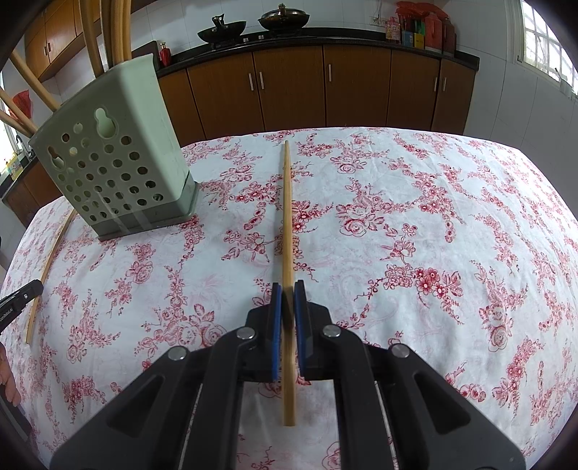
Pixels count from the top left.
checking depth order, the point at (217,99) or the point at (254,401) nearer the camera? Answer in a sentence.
The closer one is the point at (254,401).
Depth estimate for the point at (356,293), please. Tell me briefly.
Roughly 12.6 cm.
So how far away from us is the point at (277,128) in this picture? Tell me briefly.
Close to 122.7 cm.
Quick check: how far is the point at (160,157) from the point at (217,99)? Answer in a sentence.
It comes to 119.1 cm.
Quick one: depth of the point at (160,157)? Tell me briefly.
Approximately 13.7 cm.
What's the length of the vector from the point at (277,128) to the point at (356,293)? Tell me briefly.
Straight line: 130.0 cm.
